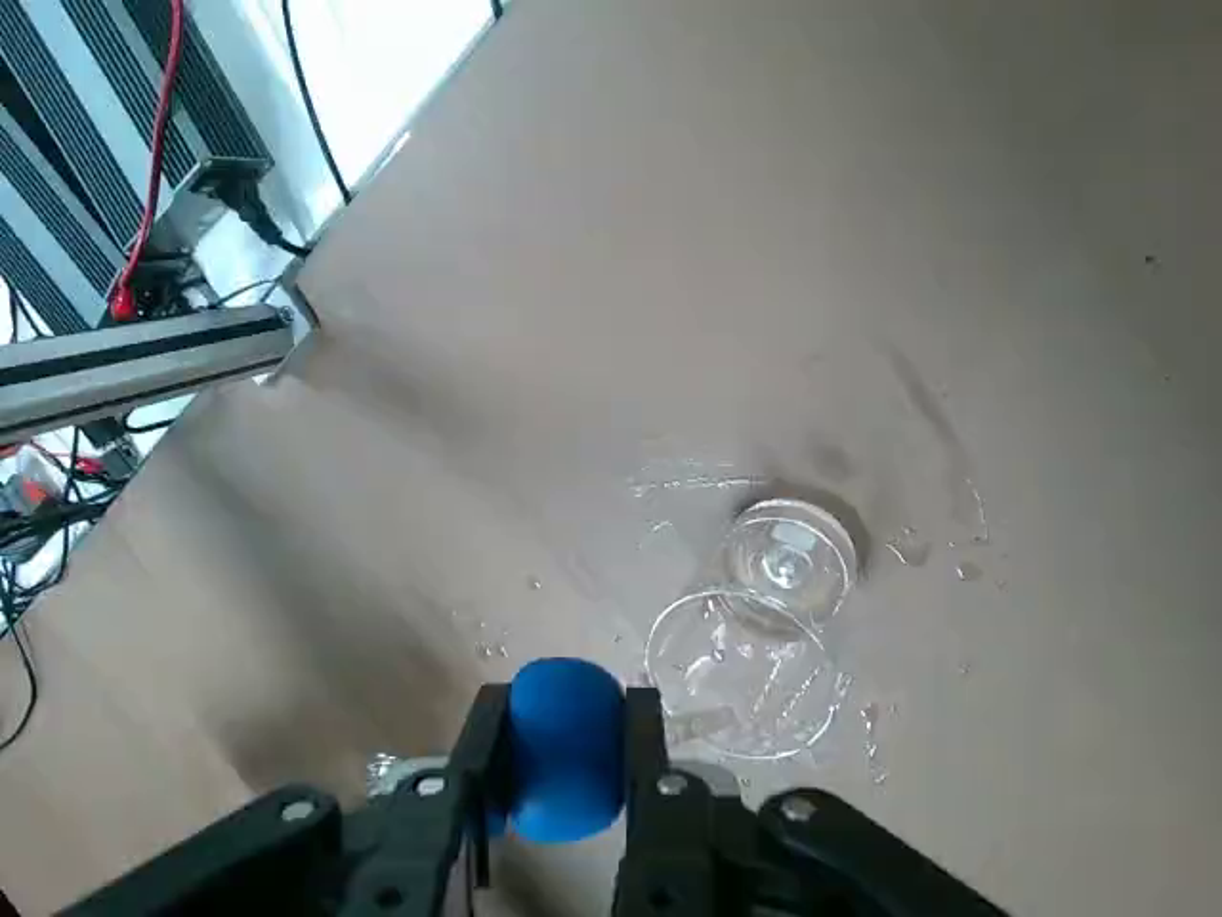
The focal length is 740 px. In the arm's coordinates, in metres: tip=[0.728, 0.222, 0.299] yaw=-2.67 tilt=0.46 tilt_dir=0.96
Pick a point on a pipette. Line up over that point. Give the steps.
Pipette: pixel (568, 751)
Where the gripper would land: (810, 403)
Gap right in the image: about 0.009 m (measured in the arm's xy plane; from this camera angle, the point appears left of the landing spot)
Gap up in the image: about 0.011 m (measured in the arm's xy plane; from this camera angle, the point appears below the landing spot)
Image right, in the arm's axes = (cos(yaw), sin(yaw)) = (cos(-2.67), sin(-2.67)) = (-0.891, -0.454)
Image up, in the arm's axes = (-sin(yaw), cos(yaw)) = (0.454, -0.891)
Move = gap right * image right + gap up * image up = 0.009 * (-0.891, -0.454) + 0.011 * (0.454, -0.891) = (-0.003, -0.014) m
Goal = tip + move = (0.728, 0.222) + (-0.003, -0.014) = (0.725, 0.208) m
Length of the move = sqrt((-0.003)^2 + (-0.014)^2) = 0.014 m
Lined up before moving (within 0.02 m)? 0.014 < 0.02, so yes
